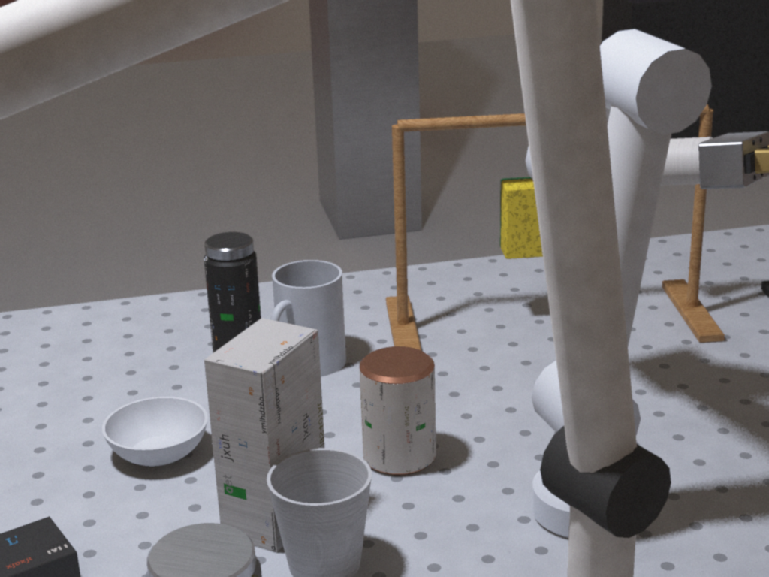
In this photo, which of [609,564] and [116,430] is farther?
[116,430]

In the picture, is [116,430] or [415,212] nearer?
[116,430]

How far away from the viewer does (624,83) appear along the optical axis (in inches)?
39.99

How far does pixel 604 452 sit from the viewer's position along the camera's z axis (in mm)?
914

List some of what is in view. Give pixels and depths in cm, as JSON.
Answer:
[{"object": "mug", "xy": [313, 306], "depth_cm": 142.2}, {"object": "jar", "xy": [231, 285], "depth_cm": 144.1}]

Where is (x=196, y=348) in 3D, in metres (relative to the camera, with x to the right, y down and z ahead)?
(-0.226, 0.073, 1.533)

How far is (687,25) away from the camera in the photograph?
4.17 meters

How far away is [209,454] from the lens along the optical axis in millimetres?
1314

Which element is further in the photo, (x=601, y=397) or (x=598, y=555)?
(x=598, y=555)

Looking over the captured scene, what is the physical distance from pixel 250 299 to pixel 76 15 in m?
0.84

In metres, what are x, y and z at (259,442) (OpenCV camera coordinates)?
(-0.109, 0.134, 1.112)

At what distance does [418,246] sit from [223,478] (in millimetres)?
2470

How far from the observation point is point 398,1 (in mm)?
3410

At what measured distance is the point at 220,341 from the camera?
1475 mm

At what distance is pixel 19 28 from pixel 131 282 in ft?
9.30

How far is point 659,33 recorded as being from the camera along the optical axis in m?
4.16

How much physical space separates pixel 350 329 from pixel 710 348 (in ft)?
1.41

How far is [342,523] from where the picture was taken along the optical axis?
107.5 centimetres
